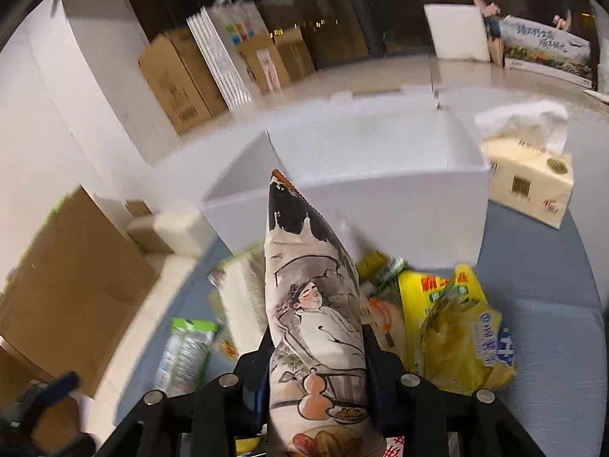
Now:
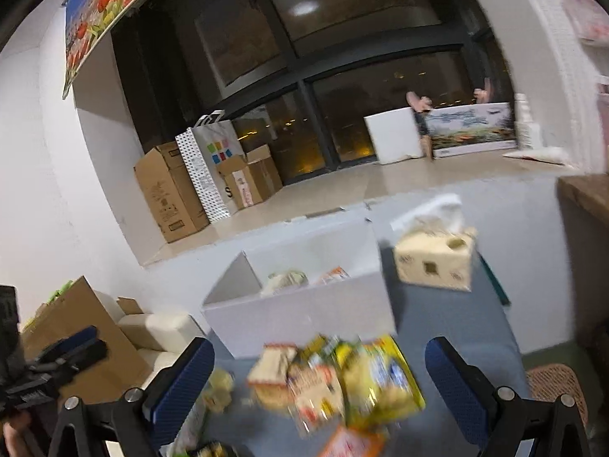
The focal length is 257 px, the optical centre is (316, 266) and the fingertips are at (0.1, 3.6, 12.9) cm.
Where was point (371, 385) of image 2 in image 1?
[469, 360]
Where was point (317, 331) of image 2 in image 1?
[373, 246]
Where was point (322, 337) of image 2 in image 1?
[381, 257]
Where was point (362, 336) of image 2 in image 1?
[433, 261]
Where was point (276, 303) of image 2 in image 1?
[320, 197]
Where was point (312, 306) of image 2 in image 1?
[371, 208]
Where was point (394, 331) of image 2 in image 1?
[475, 263]
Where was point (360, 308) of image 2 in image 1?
[442, 220]
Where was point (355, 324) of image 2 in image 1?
[427, 240]
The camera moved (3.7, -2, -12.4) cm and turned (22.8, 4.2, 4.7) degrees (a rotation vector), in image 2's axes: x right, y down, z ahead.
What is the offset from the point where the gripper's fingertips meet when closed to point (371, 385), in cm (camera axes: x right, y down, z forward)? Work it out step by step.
Same point in image 1: (469, 360)
Lens distortion: too large to triangulate
Depth ≈ 22.4 cm
Right of the camera ≈ 5.3 cm
Down from the camera ≈ 11.5 cm
From the fingertips = (right, down, depth) - fingertips = (5.3, 11.5, 22.4) - (0.1, 3.6, 12.9) = (5.2, 7.9, 9.5) cm
Would the fingertips close on that exact spot? no
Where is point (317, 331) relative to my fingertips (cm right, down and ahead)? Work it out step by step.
Same point in image 1: (373, 246)
Lens distortion: small
With the camera's turn undone = (373, 246) rotated by (-22.8, -4.2, -4.7) degrees = (358, 347)
Parallax in x = 358 - 317 = 41 px
Pixels from centre = 358 - 316 = 42 px
Depth = (focal length * move right - pixels from centre * move ahead) / parallax = (257 * 3.7 - 42 * (-12.4)) / 41 = (950.9 - (-520.8)) / 41 = 1471.7 / 41 = 35.9 cm
Right of the camera ≈ 0.1 cm
Down from the camera ≈ 9.3 cm
From the fingertips = (right, down, depth) - fingertips = (0.1, 9.3, 35.9) - (0.1, 3.6, 12.9) = (0.0, 5.7, 23.0) cm
Would the fingertips close on that exact spot? no
